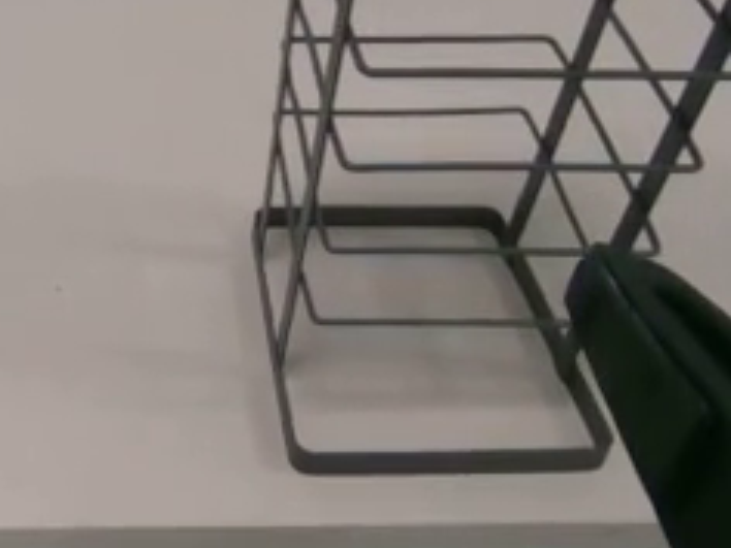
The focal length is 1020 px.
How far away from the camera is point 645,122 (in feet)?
2.044

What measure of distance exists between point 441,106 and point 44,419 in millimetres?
320

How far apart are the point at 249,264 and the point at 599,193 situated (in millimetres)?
192

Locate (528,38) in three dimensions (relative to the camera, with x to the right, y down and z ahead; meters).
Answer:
(0.087, -0.134, 0.629)

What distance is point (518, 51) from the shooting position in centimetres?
67.4

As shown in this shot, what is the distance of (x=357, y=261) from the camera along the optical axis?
47.3 cm

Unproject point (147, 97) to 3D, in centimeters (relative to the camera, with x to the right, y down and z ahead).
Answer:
(-12.4, -10.1, 57.2)

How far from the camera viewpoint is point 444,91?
2.036ft

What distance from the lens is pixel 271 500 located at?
35.6 cm

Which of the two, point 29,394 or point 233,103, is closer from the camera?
point 29,394

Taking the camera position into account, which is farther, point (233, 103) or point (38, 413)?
point (233, 103)

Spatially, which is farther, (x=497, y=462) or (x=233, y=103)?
(x=233, y=103)

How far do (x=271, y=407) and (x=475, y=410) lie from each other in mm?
79

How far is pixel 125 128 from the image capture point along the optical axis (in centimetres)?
54.2

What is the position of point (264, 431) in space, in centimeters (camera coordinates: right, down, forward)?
(-3.8, 5.9, 38.2)

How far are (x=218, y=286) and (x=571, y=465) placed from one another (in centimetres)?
16.2

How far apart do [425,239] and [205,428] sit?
0.160 metres

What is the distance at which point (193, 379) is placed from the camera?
1.307 ft

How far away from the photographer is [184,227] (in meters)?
0.477

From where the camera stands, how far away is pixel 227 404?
0.391 meters

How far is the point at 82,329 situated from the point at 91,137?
0.507ft
